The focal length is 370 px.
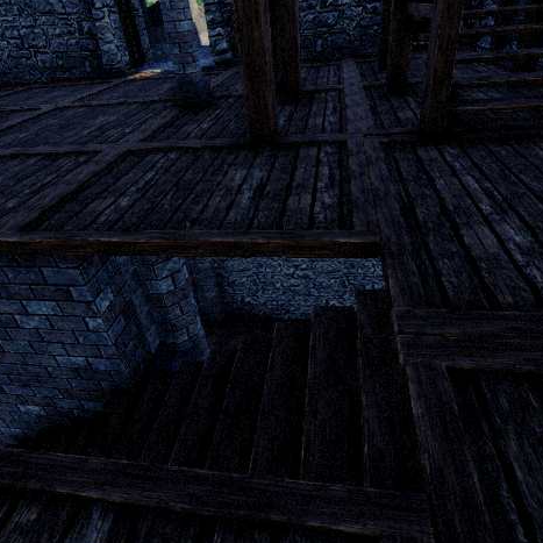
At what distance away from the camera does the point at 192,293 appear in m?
4.26

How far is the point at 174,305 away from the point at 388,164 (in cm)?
264

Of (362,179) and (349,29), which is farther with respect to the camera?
(349,29)

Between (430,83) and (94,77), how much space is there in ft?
36.2

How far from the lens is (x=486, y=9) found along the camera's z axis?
13.7 feet

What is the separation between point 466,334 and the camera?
5.74 feet

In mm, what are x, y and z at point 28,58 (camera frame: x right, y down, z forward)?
(-7524, -6619, 10959)

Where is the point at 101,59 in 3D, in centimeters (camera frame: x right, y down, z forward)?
(-512, -641, 1068)

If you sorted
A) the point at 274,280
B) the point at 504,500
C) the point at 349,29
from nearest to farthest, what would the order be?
the point at 504,500 < the point at 349,29 < the point at 274,280

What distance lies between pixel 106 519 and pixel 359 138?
3910 millimetres

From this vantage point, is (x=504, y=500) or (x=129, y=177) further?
(x=129, y=177)

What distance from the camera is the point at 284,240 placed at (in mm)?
2537

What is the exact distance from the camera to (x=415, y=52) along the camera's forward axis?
921cm

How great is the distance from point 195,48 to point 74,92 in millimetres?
4733

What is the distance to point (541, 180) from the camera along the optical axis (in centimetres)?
295

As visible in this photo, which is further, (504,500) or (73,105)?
(73,105)

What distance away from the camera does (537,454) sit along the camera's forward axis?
4.43 feet

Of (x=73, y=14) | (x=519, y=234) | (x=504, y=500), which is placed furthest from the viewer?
(x=73, y=14)

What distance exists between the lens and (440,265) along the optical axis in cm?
221

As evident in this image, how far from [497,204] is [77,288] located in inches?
136

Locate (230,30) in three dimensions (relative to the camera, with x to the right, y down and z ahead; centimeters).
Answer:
(-112, -668, 973)

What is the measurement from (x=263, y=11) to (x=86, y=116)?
4491 mm

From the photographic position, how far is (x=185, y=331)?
14.2ft
